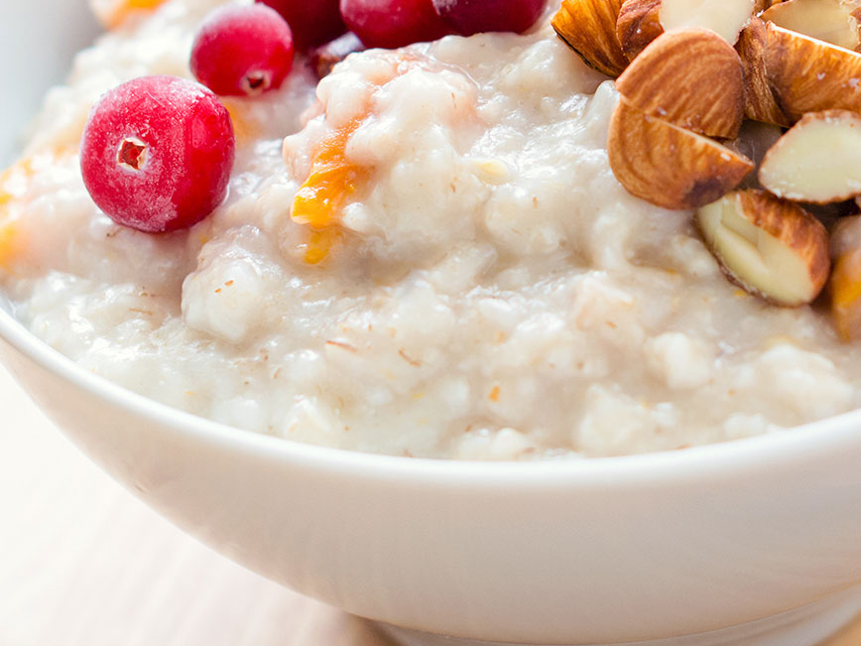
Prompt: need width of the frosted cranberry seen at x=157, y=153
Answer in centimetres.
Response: 1.1 cm

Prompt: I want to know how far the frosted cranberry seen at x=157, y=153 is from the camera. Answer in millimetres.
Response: 143 mm

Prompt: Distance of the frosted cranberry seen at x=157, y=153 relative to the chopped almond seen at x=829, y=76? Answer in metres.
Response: 0.046 m

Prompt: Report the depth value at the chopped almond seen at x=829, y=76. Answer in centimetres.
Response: 13.8 cm

